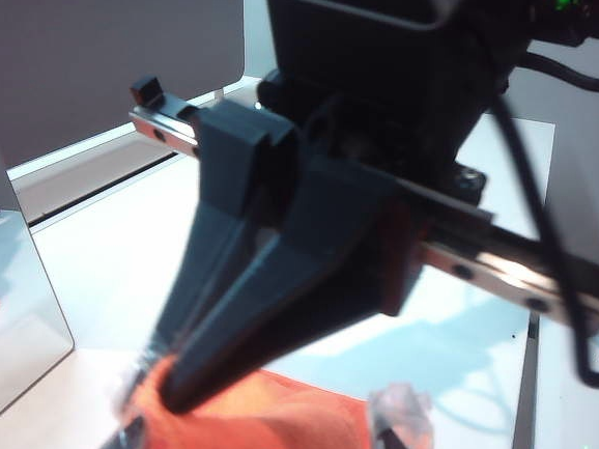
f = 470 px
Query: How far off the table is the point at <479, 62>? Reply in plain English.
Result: It's 27.5 cm up.
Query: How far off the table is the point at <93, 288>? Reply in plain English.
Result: Its height is 0.0 cm.
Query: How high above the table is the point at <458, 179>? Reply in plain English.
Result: It's 24.3 cm up.
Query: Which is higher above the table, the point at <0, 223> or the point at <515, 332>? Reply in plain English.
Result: It's the point at <0, 223>.
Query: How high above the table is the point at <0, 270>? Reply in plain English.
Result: It's 10.6 cm up.
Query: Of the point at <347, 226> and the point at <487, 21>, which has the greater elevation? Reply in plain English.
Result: It's the point at <487, 21>.
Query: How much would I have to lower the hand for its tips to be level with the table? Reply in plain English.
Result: The tips are 22.5 cm up.
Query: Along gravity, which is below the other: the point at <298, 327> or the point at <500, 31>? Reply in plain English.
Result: The point at <298, 327> is lower.
